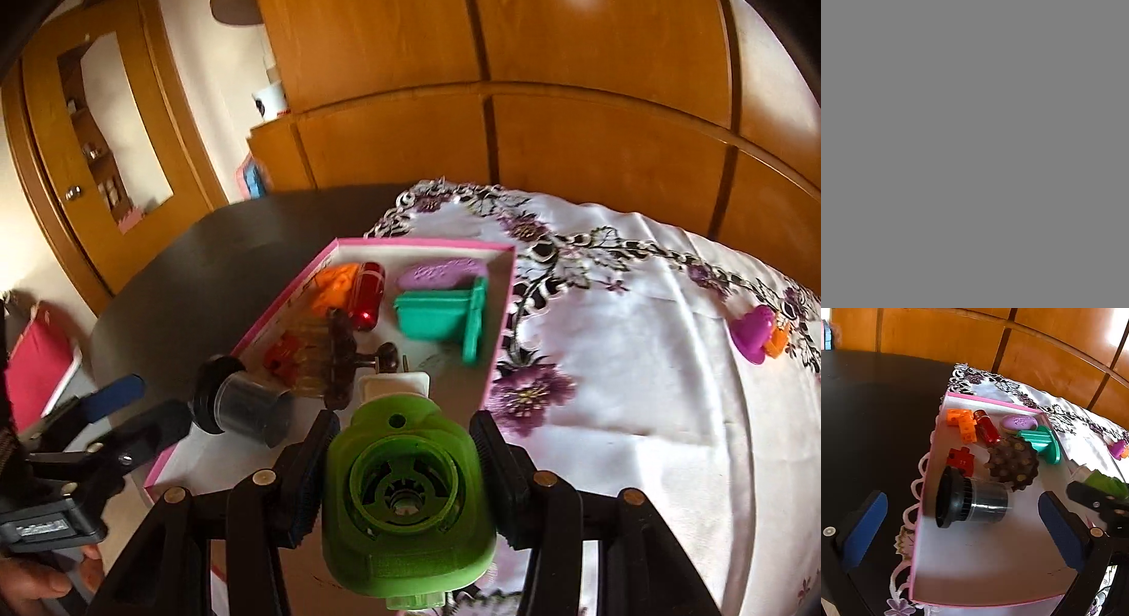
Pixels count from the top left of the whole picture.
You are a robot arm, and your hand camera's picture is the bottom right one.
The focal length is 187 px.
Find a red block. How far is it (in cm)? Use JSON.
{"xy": [960, 461], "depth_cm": 21.6}
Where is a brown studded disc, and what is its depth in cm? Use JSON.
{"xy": [1013, 464], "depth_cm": 19.2}
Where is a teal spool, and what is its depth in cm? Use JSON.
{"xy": [1042, 439], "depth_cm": 25.3}
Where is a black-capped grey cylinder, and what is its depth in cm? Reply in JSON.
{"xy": [970, 502], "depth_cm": 14.7}
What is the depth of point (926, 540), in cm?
15.2
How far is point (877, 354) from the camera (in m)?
0.49
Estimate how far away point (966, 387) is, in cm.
39.5
